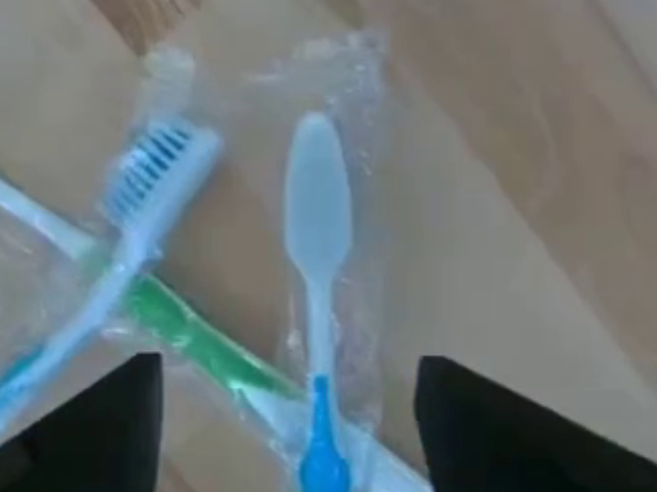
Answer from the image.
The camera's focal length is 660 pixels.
The range from the camera to the toothbrushes at column 186, row 326 is 160 mm.
The range from the camera to the point at column 137, row 80 is 146 mm.
The range from the camera to the point at column 165, row 127 is 141 mm.
The range from the camera to the point at column 450, row 43 is 144 mm.
The range from the camera to the point at column 409, row 340 is 163 mm.
The range from the camera to the point at column 228, row 9 is 142 mm.
The camera sees the point at column 635, row 474 at a depth of 72 mm.
